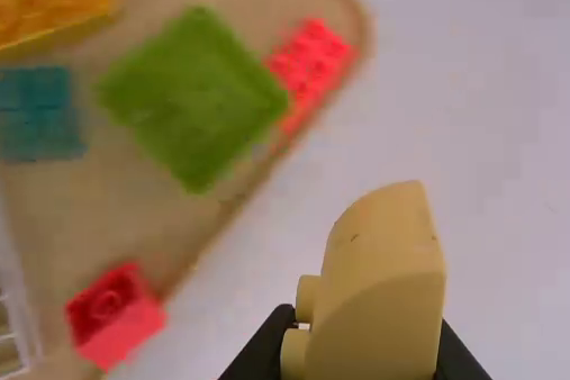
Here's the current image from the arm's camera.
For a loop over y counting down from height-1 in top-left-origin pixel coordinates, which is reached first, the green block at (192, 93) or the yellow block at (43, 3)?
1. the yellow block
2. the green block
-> 2
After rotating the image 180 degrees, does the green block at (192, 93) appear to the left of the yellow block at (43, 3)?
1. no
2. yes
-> 2
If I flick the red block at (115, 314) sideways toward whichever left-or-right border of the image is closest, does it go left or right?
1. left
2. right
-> 1
